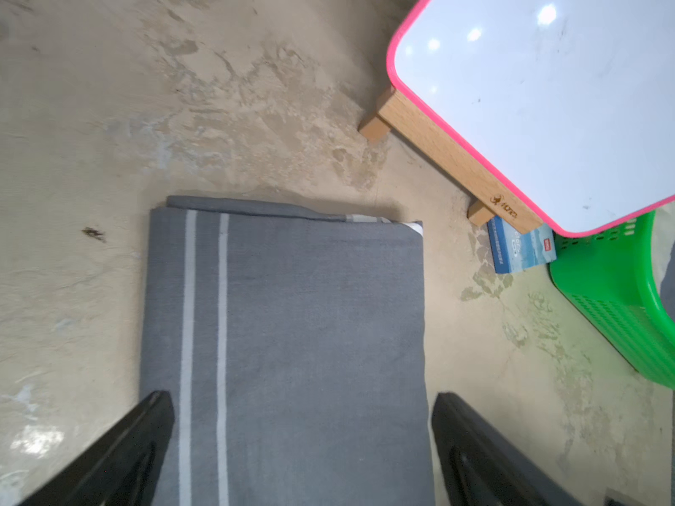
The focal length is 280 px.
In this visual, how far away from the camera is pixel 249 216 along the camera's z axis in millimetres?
203

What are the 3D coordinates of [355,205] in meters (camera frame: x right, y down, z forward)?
(0.014, -0.041, 0.257)

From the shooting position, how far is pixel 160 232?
167mm

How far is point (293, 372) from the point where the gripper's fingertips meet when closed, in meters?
0.123

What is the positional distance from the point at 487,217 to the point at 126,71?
0.345 meters

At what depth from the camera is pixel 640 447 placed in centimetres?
48.1

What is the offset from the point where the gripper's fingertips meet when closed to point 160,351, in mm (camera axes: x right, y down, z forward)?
(-99, 9, 70)

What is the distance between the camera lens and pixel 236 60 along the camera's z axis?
0.696 feet

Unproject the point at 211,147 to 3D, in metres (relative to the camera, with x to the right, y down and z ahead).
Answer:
(-0.093, -0.072, 0.196)

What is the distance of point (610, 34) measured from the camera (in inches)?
7.66

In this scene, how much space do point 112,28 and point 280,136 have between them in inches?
5.04

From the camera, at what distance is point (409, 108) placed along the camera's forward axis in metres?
0.219

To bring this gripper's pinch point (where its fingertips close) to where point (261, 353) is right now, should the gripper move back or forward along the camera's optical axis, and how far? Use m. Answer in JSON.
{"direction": "forward", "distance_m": 0.106}

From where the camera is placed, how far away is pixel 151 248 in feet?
0.546

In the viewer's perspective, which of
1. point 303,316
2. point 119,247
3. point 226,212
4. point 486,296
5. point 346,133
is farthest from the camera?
point 486,296

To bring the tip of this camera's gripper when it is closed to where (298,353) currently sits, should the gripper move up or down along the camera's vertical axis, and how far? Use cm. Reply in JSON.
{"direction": "down", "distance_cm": 2.3}

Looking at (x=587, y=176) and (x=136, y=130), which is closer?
(x=136, y=130)

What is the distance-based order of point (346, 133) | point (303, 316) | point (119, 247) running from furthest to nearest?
point (346, 133) > point (303, 316) > point (119, 247)

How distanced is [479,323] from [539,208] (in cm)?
12.2

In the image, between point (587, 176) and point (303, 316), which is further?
point (587, 176)

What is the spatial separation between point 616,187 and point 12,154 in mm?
446

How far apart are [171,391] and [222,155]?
0.154 metres

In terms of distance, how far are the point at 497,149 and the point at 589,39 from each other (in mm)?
78

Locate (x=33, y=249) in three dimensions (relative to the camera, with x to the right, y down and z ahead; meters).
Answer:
(-0.173, -0.001, 0.142)

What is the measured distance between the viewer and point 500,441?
80mm

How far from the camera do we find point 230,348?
0.191 metres

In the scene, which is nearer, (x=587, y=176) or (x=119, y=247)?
(x=119, y=247)
